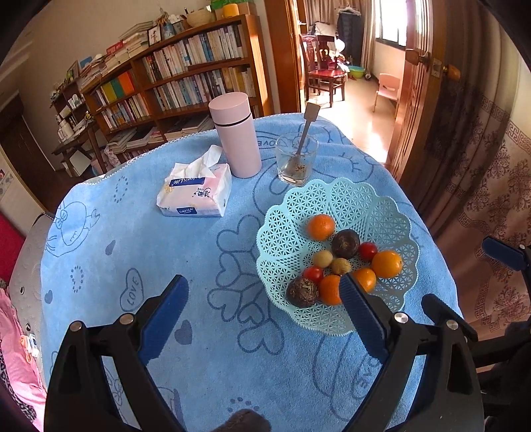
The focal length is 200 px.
Depth reading at the blue tablecloth at (149,239)? Report lengths in inches. No need to be exact.
13

Would the pink flask at (235,135) go between two walls 5 in apart? Yes or no?
yes

So how far away from us is the tissue pack at (196,193) in this picture? Report lengths in inches. No need to be exact.
13

